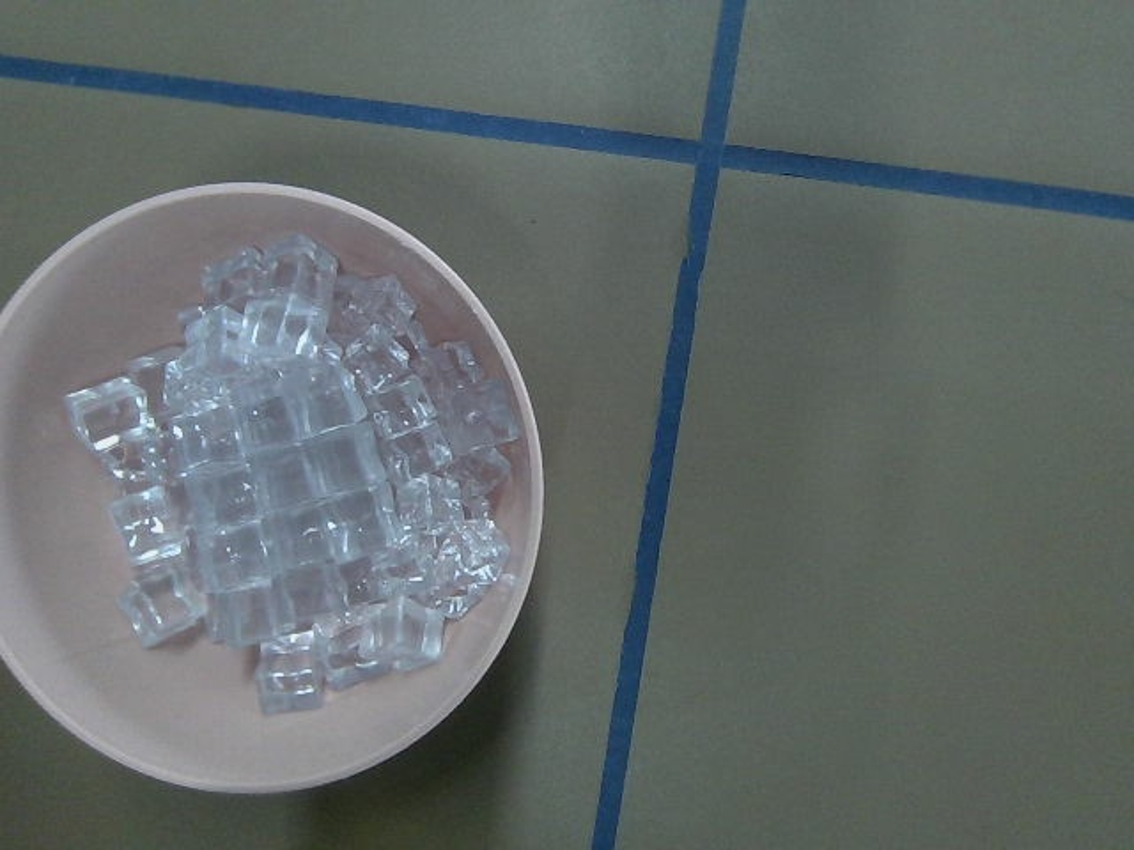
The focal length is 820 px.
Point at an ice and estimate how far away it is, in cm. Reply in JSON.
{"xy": [289, 668], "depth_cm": 31.8}
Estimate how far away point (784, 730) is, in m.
0.355
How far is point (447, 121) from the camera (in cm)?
36.1
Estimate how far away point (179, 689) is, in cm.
31.5
